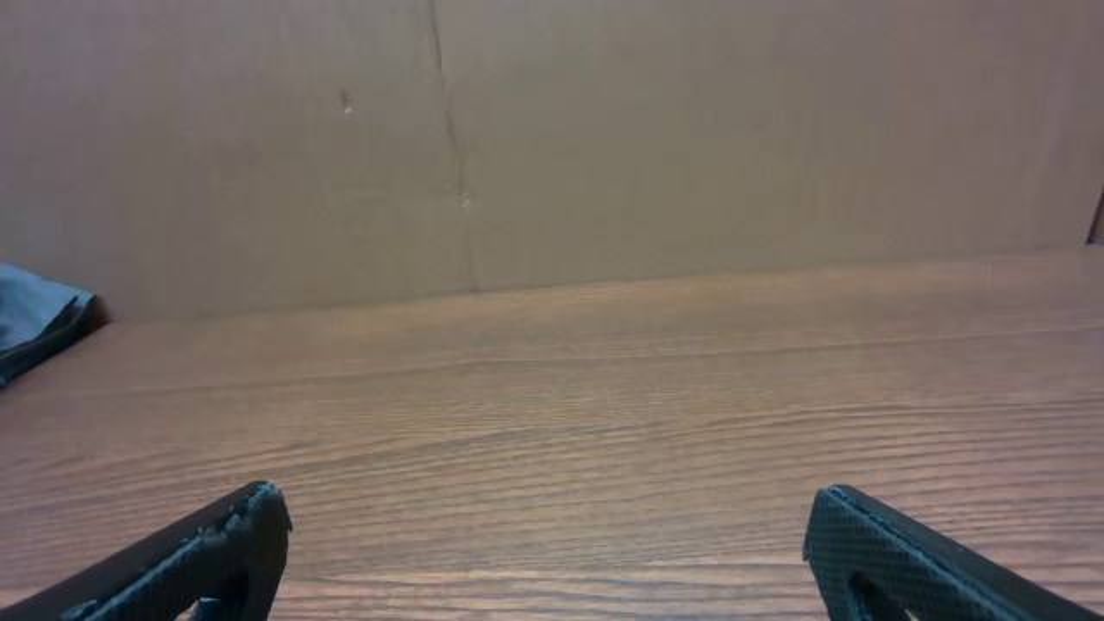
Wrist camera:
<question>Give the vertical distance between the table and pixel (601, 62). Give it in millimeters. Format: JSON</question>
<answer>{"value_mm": 231}</answer>
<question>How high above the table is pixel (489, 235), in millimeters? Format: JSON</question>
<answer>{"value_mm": 69}</answer>
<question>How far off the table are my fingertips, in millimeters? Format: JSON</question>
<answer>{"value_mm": 185}</answer>
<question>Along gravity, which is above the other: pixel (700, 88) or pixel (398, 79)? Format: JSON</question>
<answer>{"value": "pixel (398, 79)"}</answer>
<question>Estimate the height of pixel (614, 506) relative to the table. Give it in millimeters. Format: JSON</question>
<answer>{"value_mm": 0}</answer>
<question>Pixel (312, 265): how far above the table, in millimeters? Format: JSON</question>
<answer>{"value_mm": 53}</answer>
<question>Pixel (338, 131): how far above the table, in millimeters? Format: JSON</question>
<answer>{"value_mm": 194}</answer>
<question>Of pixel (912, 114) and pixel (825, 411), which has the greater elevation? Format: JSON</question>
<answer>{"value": "pixel (912, 114)"}</answer>
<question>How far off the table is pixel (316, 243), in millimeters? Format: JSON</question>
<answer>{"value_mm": 78}</answer>
